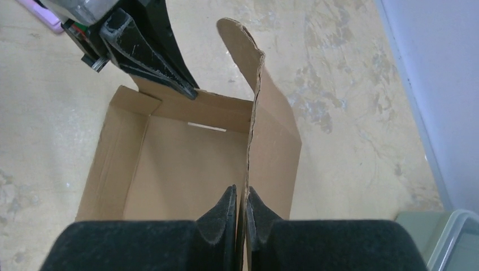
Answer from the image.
Question: Horizontally in the image, is the purple marker at column 44, row 14 on the left or the right of the box at column 168, row 163?
Answer: left

Question: If the robot picked up the box at column 168, row 163, which way would it have to carry it in the image to reach the purple marker at column 44, row 14, down or up?
Answer: up

Question: Is it true that advancing the gripper 400 millimetres would make its fingertips undershoot the purple marker at column 44, row 14?
Answer: no

